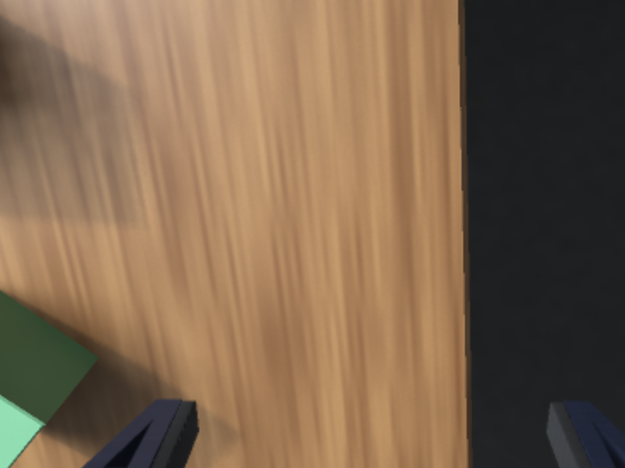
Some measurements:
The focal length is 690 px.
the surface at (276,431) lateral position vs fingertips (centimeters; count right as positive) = -3.6
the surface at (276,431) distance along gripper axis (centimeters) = 10.6
